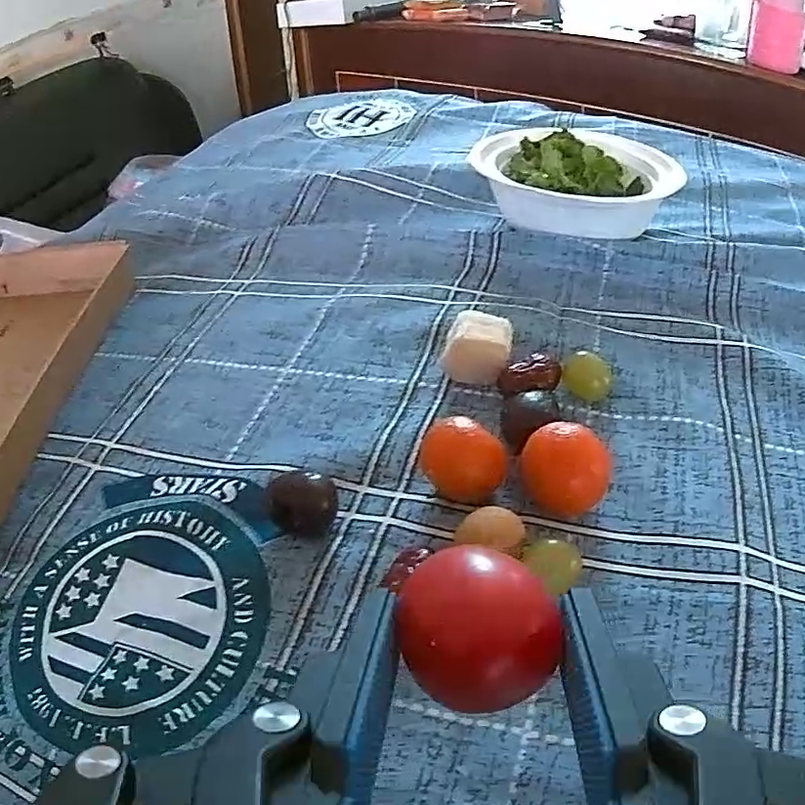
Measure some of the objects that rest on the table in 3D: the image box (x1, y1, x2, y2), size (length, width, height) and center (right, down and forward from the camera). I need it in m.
- dark purple grape: [266, 470, 338, 537], [0.025, 0.017, 0.019], [-0.039, 0.040, 0.227] m

